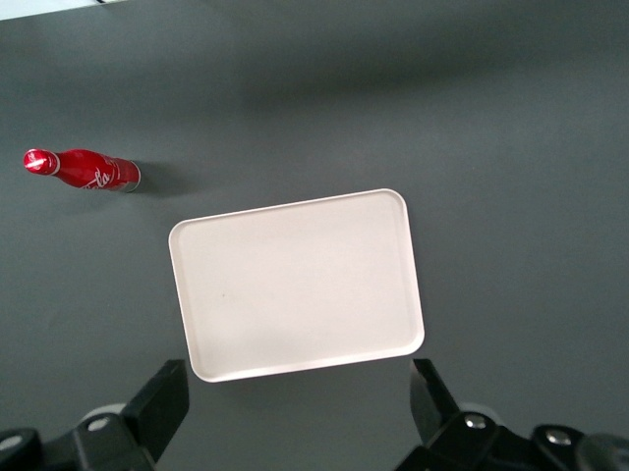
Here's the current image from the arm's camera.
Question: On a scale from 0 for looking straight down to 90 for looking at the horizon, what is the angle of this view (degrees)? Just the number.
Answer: 4

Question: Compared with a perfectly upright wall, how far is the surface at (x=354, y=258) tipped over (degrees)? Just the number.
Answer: 90

